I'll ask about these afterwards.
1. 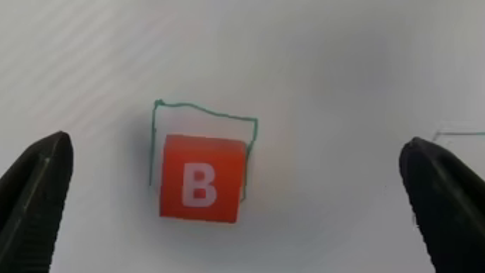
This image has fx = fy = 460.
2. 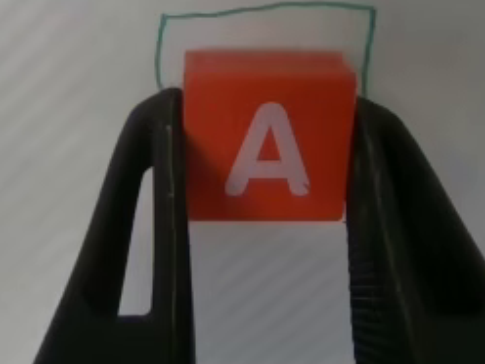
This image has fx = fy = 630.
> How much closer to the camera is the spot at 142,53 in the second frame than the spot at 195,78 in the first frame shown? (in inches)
1.9 inches
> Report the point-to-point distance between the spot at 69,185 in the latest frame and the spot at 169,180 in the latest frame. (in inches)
~1.7 inches
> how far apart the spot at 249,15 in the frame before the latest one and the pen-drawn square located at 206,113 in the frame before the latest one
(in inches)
~1.5 inches
